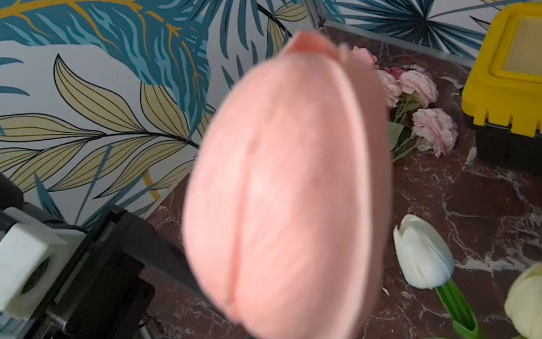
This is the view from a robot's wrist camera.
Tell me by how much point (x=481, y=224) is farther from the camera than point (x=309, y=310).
approx. 0.458 m
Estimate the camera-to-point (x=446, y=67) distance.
approx. 0.693 m
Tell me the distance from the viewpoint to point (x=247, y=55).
approx. 0.881 m
